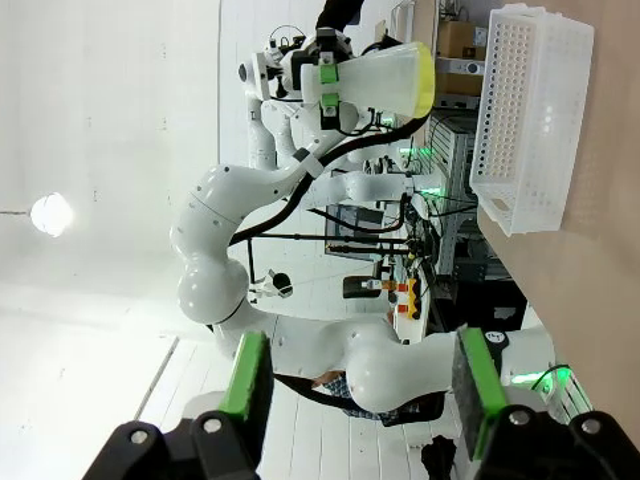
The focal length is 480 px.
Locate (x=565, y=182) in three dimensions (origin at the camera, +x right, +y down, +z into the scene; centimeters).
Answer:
(31.0, -7.2, 54.6)

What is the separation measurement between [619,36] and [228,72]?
4023 mm

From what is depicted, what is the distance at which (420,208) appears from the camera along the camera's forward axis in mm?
2092

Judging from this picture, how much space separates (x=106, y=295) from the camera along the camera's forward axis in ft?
13.62

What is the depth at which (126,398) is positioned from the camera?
3.12 m

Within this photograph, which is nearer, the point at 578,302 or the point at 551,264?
the point at 578,302

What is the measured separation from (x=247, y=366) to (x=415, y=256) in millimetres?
2180

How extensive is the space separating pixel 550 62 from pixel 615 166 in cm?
14.2

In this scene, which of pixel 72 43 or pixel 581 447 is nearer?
pixel 581 447

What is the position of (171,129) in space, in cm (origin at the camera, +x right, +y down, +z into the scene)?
(-140.6, -102.7, 426.7)

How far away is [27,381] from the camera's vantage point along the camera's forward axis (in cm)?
304.0

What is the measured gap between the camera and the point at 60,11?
144.01 inches

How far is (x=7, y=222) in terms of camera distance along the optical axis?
4.25m

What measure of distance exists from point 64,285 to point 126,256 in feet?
2.61

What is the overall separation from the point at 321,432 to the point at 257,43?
10.453ft

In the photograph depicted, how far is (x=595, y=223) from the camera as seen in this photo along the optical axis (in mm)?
481

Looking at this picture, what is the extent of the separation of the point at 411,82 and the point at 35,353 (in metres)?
3.81

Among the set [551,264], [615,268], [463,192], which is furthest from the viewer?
[463,192]

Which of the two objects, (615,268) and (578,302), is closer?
(615,268)

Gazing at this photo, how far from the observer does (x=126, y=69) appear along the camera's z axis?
398.3 cm

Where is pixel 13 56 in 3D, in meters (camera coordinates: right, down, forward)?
(-3.045, -1.753, 3.771)

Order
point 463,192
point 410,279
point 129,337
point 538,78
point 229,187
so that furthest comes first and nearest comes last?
point 129,337 → point 410,279 → point 463,192 → point 229,187 → point 538,78

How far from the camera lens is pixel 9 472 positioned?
2302 millimetres
